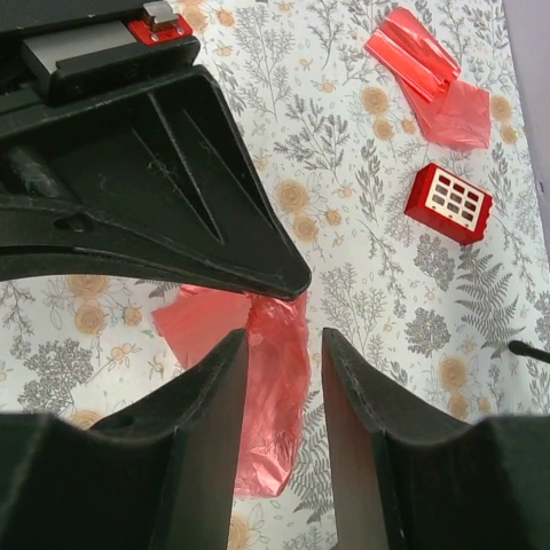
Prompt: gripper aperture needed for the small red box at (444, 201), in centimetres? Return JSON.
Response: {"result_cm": 7.0}

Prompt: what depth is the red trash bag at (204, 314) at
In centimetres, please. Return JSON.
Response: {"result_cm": 45.4}

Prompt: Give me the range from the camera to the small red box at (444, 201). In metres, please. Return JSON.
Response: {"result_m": 0.546}

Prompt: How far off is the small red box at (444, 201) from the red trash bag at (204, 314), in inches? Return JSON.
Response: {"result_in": 12.5}

